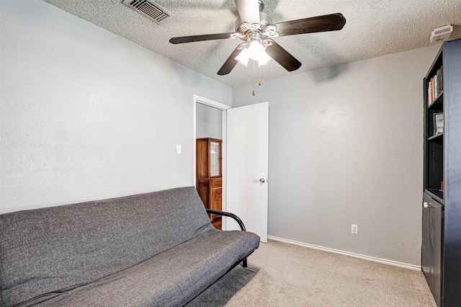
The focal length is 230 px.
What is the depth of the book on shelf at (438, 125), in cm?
210.9
